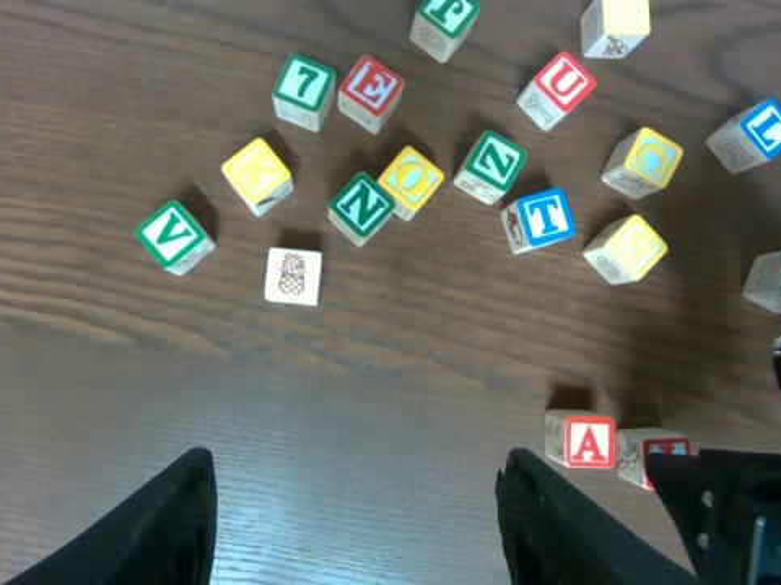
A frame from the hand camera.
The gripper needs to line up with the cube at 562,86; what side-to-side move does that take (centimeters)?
12.8 centimeters right
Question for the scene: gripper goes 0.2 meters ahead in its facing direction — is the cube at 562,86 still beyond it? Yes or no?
Yes
